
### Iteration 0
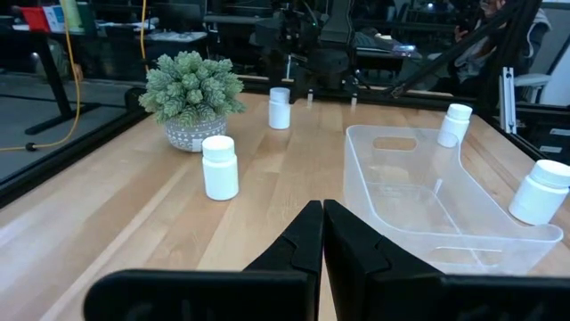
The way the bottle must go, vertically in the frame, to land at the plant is up.

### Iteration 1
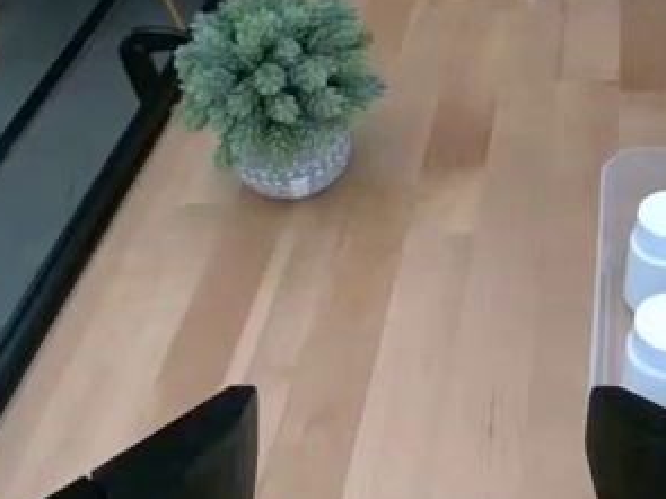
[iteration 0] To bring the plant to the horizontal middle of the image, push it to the right.
